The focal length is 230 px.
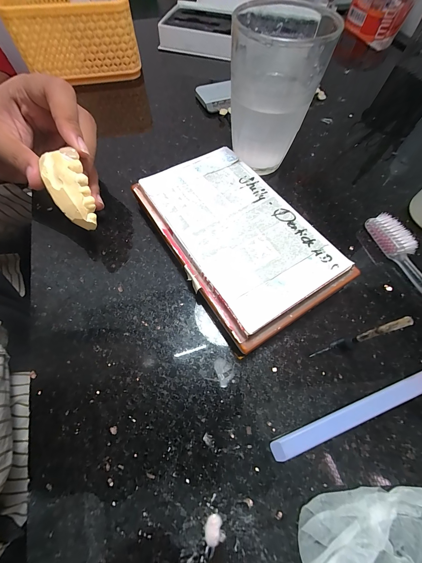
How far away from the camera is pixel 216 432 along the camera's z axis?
0.410ft

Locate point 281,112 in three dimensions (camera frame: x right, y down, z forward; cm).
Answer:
(4.9, -11.8, 16.0)

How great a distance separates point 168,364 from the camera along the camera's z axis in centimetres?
14.0

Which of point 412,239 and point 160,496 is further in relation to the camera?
point 412,239

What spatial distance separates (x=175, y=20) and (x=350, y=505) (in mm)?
521

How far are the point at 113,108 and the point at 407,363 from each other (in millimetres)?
410

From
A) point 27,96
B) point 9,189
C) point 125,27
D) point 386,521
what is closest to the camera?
point 386,521

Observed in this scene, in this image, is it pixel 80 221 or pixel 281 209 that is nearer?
pixel 80 221

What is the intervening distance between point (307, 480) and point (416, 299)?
13.7 centimetres

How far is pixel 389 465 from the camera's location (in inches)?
4.68

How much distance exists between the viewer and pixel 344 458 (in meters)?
0.12

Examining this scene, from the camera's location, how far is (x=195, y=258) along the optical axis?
0.490ft

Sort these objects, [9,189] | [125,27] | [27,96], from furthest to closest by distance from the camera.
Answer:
[125,27] → [9,189] → [27,96]

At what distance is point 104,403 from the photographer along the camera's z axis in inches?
5.12

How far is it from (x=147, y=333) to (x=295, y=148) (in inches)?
24.06

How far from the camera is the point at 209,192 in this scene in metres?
0.17

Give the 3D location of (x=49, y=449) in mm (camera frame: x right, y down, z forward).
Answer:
(-84, 87, 120)

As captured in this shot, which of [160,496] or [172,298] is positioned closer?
[160,496]

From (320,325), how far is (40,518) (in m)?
0.18

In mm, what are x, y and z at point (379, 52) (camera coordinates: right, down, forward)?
(277, -375, 378)

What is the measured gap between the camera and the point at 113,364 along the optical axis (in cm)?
13.9

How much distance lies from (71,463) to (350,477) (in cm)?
14.2

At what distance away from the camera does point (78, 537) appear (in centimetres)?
10.5
